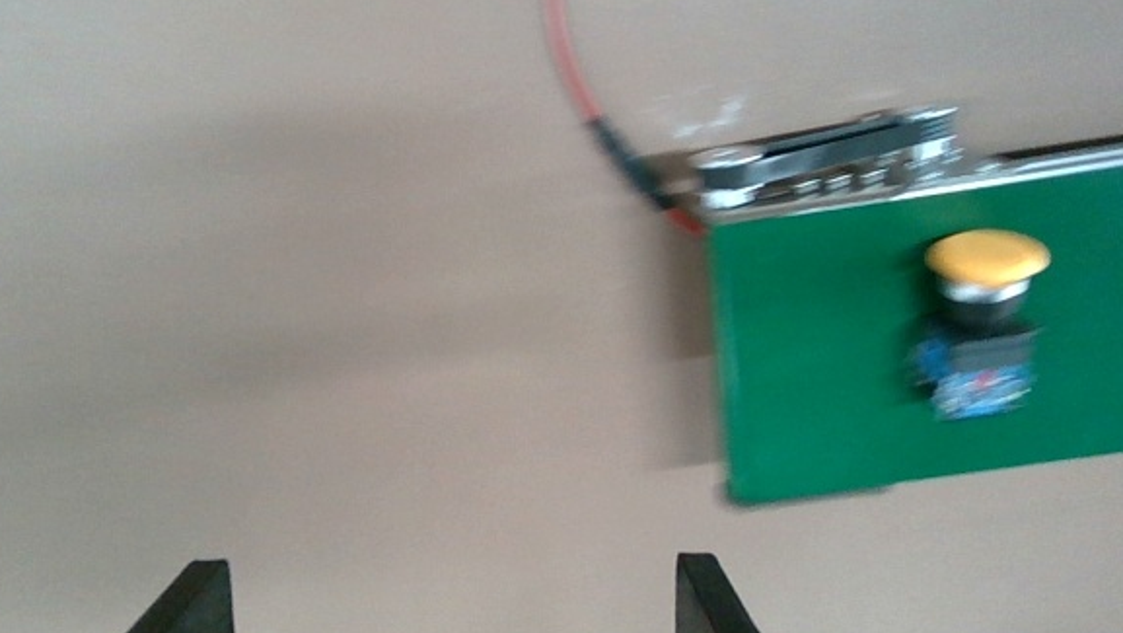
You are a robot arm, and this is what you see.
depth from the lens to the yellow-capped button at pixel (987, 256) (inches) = 13
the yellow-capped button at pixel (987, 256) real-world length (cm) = 6
